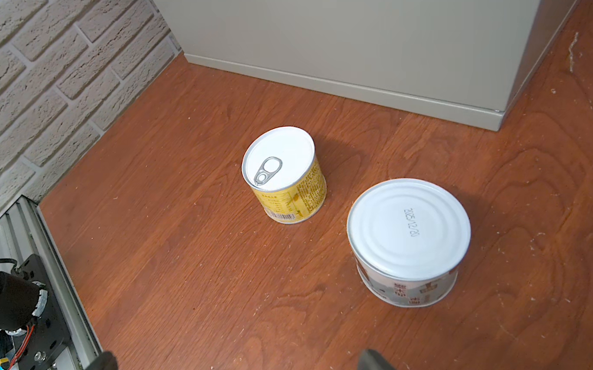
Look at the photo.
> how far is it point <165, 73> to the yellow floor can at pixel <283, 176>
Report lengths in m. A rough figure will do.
around 0.48 m
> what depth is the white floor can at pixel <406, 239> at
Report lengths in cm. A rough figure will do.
around 22 cm
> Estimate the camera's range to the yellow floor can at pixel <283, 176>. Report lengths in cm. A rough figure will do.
around 28 cm
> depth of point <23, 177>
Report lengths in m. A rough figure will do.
around 0.52 m
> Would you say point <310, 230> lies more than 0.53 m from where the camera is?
no
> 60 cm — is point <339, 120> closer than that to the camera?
yes
